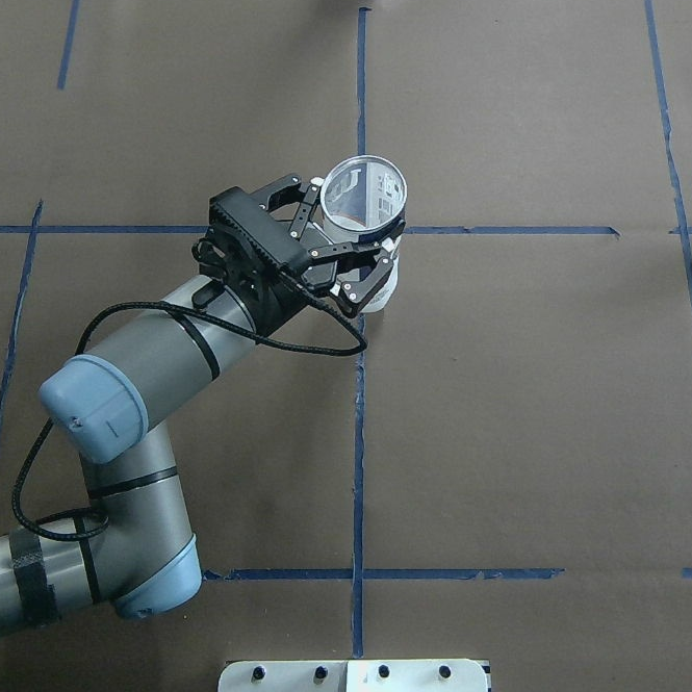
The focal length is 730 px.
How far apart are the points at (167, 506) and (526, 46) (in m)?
0.757
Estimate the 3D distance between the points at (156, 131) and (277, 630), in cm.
62.3
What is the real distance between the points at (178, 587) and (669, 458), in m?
0.528
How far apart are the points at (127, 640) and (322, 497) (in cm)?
23.7
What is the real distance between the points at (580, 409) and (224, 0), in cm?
73.6
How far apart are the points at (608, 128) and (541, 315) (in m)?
0.281
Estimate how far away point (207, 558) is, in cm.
76.1
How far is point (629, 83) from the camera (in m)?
0.980
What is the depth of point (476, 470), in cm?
79.4
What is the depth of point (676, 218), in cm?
90.2
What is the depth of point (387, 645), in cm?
73.2
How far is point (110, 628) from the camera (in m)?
0.734
